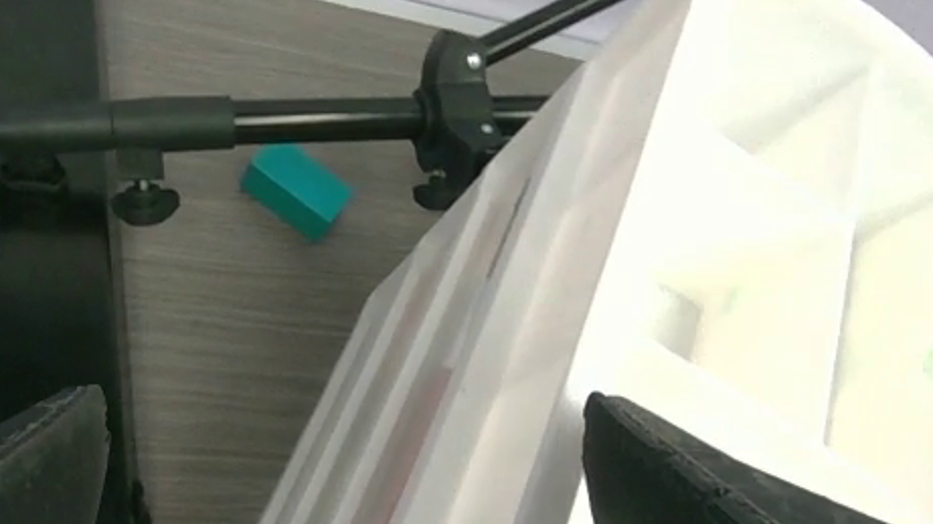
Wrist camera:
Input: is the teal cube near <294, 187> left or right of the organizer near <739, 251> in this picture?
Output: left
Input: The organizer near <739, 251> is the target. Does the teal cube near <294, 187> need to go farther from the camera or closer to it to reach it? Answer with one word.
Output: closer
